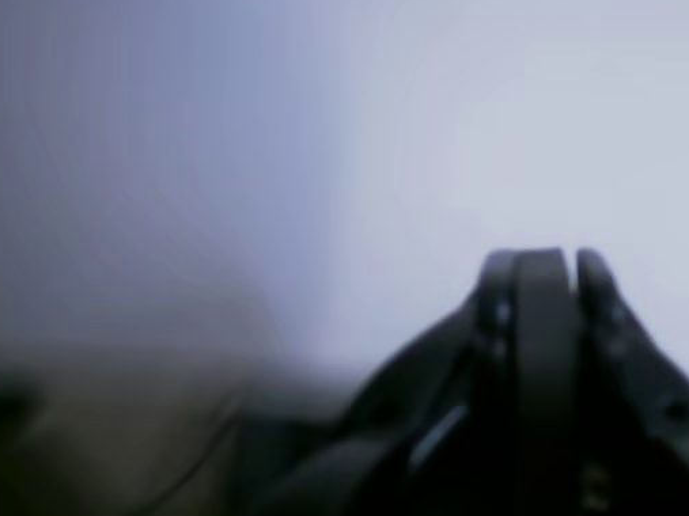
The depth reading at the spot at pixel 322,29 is 248 millimetres.
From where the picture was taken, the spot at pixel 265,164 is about 245 millimetres away.
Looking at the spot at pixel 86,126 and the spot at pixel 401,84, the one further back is the spot at pixel 86,126.
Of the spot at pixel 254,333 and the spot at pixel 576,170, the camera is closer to the spot at pixel 576,170.
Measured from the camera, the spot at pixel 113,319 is 258 millimetres away.
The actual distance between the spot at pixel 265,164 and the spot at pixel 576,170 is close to 98 millimetres.
